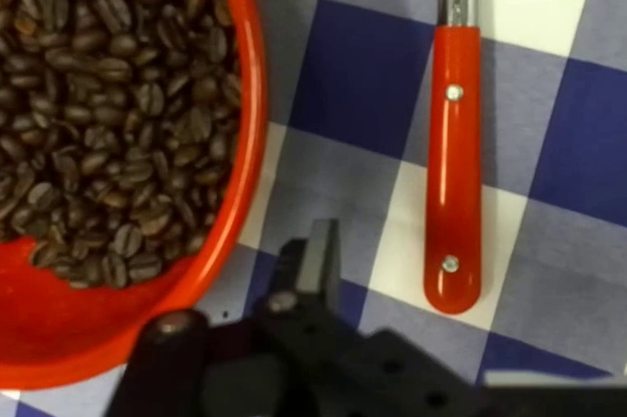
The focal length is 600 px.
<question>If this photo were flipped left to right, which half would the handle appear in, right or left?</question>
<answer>left</answer>
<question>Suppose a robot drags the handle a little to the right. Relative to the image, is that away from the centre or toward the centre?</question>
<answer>away from the centre</answer>
